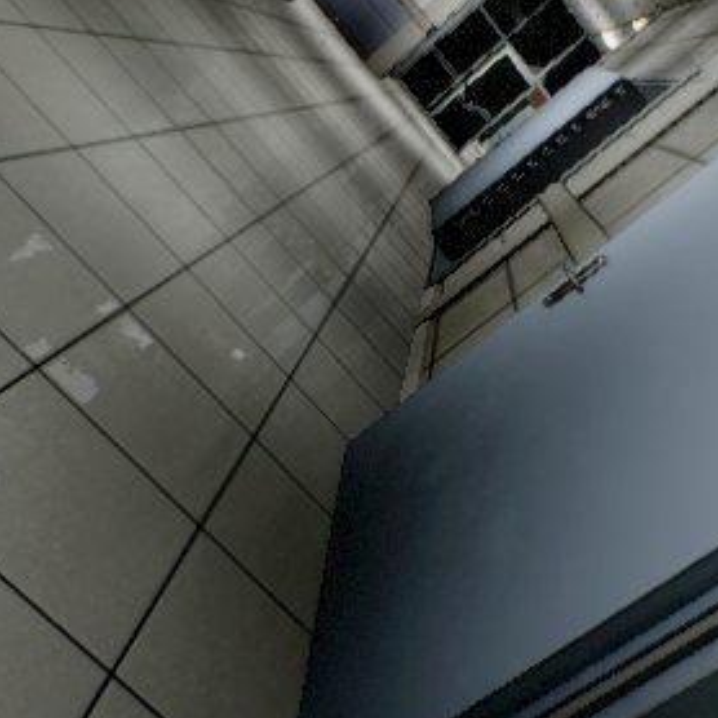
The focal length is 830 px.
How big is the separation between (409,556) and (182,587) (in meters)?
0.50

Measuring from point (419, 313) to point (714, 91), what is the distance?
2.00m

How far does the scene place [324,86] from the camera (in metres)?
7.84

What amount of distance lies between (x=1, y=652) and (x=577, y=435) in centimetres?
114

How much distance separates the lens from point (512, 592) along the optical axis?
1.50 m

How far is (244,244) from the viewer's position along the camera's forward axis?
11.1 ft

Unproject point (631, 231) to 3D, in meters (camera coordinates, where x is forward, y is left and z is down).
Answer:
(2.40, -0.82, -0.38)

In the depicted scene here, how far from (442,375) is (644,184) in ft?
5.57

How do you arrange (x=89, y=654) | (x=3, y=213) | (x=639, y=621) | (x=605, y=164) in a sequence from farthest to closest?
(x=605, y=164) → (x=3, y=213) → (x=89, y=654) → (x=639, y=621)

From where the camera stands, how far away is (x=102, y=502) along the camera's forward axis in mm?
1747

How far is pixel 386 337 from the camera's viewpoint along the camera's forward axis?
414 cm

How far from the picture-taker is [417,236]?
670 centimetres

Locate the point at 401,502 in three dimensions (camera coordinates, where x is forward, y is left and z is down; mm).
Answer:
(2142, -121, 373)

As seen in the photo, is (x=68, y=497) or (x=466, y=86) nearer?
(x=68, y=497)

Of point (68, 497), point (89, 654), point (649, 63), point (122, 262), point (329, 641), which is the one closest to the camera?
point (89, 654)

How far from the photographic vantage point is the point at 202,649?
169cm

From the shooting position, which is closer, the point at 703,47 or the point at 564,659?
the point at 564,659

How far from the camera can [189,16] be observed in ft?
17.1

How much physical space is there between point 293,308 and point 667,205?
1.55 meters

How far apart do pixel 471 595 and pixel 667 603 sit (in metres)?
0.44

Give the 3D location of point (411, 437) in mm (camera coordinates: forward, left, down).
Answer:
(2425, -168, 233)

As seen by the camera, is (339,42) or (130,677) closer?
(130,677)

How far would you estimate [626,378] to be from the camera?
5.82 ft
